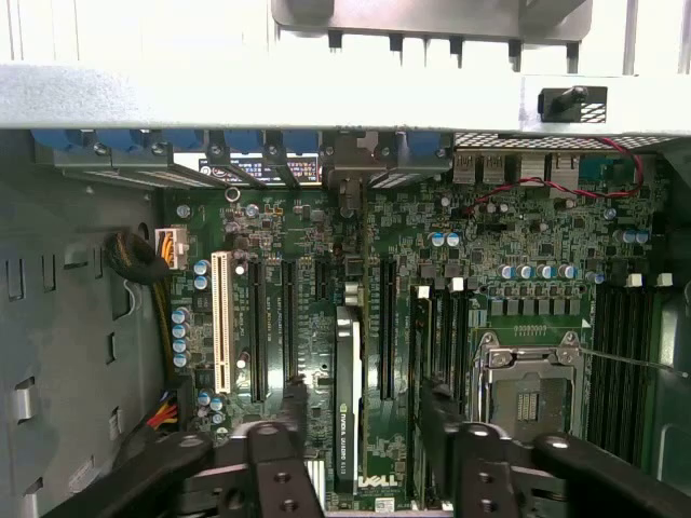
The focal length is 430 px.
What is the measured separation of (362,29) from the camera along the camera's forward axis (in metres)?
0.270

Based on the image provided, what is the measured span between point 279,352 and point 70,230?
0.139 metres

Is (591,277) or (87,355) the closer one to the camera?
(87,355)

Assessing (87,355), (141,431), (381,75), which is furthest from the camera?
(141,431)

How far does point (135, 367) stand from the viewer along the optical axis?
23.2cm

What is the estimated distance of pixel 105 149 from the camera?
150mm

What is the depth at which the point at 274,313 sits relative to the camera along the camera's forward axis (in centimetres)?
26.8

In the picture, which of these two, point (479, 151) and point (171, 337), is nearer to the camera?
point (479, 151)

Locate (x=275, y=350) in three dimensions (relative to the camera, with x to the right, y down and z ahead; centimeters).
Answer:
(-4.4, 5.5, 27.0)

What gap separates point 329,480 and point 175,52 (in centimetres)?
29.5

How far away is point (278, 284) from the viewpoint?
0.875 ft

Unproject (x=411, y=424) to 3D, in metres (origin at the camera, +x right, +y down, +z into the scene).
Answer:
(0.044, 0.106, 0.280)

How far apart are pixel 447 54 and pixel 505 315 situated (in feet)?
0.576

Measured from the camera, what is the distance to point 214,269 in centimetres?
25.0

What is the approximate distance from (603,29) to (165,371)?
1.200ft

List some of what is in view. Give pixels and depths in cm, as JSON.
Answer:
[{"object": "gpu", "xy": [348, 367], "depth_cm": 19.5}, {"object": "processor socket", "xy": [529, 399], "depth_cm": 28.1}]

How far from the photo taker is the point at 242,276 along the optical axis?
0.863 ft

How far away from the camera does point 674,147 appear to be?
0.213 metres
